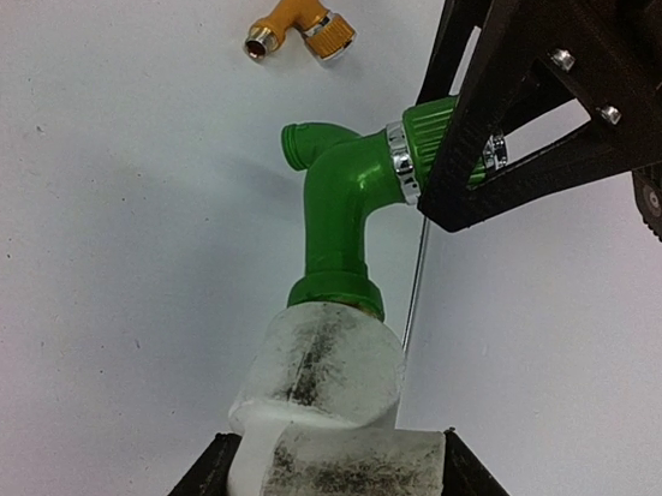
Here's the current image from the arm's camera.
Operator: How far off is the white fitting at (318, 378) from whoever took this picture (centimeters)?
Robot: Approximately 8.0 centimeters
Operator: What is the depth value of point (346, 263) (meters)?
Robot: Approximately 0.117 meters
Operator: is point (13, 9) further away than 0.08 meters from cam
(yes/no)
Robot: Yes
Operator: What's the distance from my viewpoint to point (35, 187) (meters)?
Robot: Approximately 0.186 meters
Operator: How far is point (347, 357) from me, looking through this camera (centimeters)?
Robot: Approximately 8.6 centimeters
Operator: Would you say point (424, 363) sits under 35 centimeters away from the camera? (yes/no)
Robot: No
